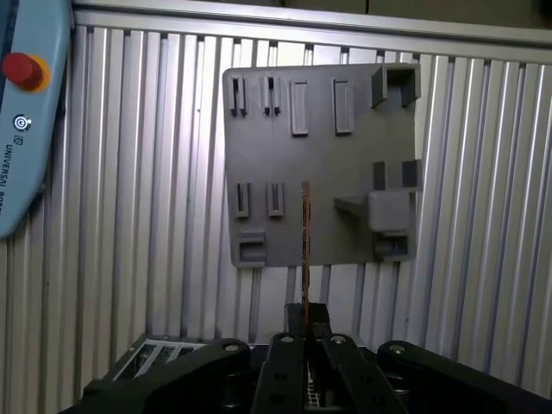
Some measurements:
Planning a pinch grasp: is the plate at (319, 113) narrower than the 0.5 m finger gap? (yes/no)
yes
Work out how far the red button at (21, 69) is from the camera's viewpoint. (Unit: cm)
31.4 cm
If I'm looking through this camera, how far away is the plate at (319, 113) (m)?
0.365 m
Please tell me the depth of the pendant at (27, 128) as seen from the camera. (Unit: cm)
33.7 cm
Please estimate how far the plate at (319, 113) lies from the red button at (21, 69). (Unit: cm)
28.9 cm
